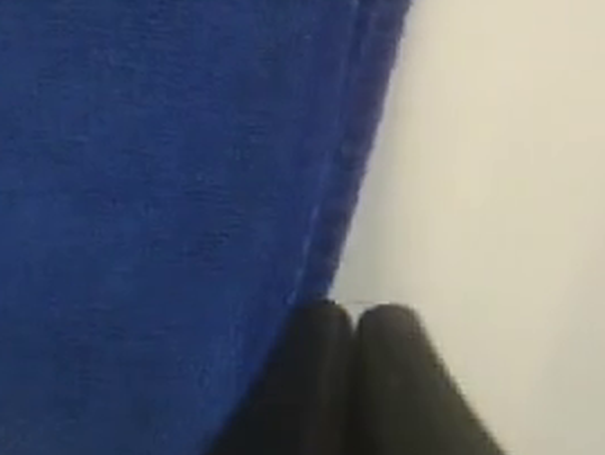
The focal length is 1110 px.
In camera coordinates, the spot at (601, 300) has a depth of 188mm.
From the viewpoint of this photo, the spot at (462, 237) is 189mm away.
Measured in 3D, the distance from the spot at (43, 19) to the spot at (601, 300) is 104mm.
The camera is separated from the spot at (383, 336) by 108mm.
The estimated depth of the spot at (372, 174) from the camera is 189mm.
